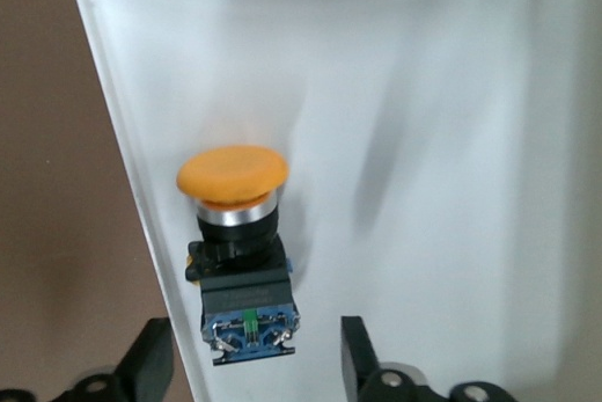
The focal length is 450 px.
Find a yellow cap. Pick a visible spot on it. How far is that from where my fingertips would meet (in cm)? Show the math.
Where the fingertips would meet: at (255, 336), depth ≈ 16.4 cm
Yellow cap: at (232, 177), depth ≈ 21.3 cm
Ahead = object depth − fingertip depth = 21.3 − 16.4 = 4.9 cm
Right of the fingertips ≈ -1.4 cm
Down from the fingertips ≈ -5.8 cm
Straight-line distance = √(ahead² + right² + down²) = √(4.9² + (-1.4)² + (-5.8)²) = 7.7 cm
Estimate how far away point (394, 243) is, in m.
0.272
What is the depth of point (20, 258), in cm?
28.8
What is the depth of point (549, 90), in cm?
26.4
